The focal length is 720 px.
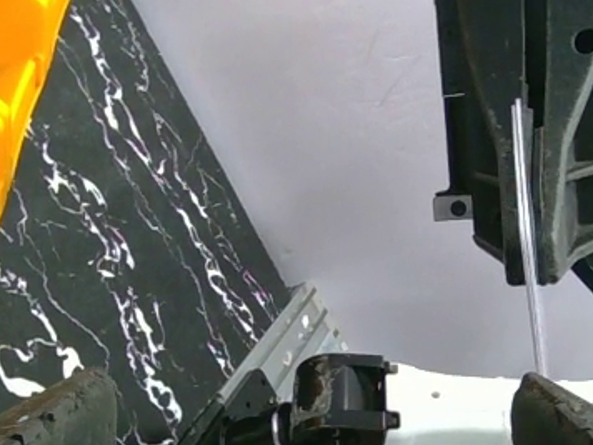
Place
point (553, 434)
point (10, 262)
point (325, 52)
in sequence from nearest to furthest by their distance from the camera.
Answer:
point (553, 434), point (10, 262), point (325, 52)

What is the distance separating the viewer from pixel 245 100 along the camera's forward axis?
0.77m

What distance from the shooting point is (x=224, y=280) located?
0.69 metres

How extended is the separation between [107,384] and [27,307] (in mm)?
352

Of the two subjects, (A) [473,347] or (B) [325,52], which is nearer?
(B) [325,52]

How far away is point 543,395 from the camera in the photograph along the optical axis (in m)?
0.12

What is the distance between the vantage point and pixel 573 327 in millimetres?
749

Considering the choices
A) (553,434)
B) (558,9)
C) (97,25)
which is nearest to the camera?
(553,434)

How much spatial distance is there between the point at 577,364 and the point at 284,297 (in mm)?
328

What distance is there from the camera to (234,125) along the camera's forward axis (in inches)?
30.80

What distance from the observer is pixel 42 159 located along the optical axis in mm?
538

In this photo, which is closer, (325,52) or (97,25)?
(97,25)

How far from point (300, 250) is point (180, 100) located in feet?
0.68

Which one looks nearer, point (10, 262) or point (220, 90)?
point (10, 262)

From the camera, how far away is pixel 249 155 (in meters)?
0.79

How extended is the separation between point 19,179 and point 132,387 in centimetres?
16.6

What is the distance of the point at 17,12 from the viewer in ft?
1.58

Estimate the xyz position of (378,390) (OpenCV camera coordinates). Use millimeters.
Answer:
(60, 122, 511)

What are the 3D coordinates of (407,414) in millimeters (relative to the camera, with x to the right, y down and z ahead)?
(79, 136, 499)

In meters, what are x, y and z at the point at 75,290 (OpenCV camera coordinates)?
(-0.155, 0.049, 0.512)

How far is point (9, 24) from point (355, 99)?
35.2 centimetres

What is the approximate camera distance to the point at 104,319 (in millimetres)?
524

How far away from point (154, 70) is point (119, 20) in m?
0.06
